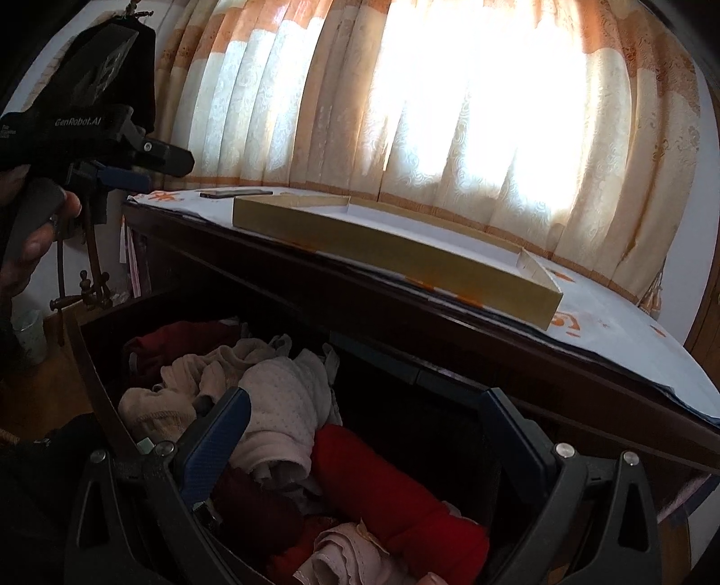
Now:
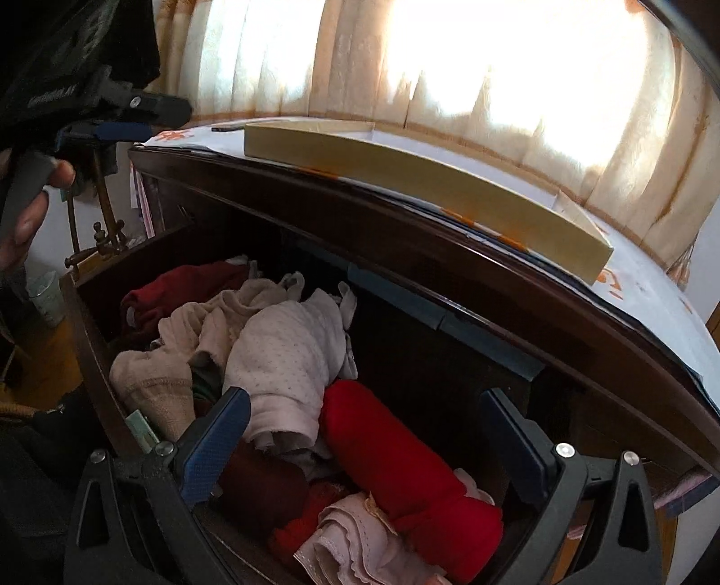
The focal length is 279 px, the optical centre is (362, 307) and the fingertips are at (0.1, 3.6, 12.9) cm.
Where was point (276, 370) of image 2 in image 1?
[273, 411]
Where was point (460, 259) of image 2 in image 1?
[422, 320]
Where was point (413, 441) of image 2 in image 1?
[397, 475]
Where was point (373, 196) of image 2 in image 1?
[344, 268]
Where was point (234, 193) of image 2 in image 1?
[220, 260]
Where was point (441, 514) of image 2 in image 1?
[431, 527]
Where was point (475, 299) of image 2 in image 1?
[439, 353]
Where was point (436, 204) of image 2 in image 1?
[400, 273]
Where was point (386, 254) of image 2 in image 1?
[359, 318]
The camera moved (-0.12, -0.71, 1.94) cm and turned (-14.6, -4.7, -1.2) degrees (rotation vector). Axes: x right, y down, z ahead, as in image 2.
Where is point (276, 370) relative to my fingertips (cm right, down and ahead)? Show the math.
Match in image 1: (273, 411)
Lens distortion: too large to triangulate
Depth by eye ≈ 15.5 cm
Right of the camera ≈ -5.1 cm
Down from the camera ≈ 3.7 cm
From the fingertips = (right, down, depth) - fingertips = (-5.1, 3.7, 15.5) - (0.1, 3.6, 12.9) = (-5.2, 0.1, 2.6) cm
If I closed now, would that point be between the fingertips? no
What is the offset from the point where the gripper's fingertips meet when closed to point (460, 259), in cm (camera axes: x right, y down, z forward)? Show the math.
Match in image 1: (422, 320)
Lens distortion: too large to triangulate
Depth by eye ≈ 13.0 cm
Right of the camera ≈ 4.8 cm
Down from the camera ≈ -2.4 cm
From the fingertips = (right, down, depth) - fingertips = (4.8, -2.4, 13.0) - (0.1, 3.6, 12.9) = (4.7, -6.0, 0.1) cm
If I closed now, would that point be between the fingertips? no
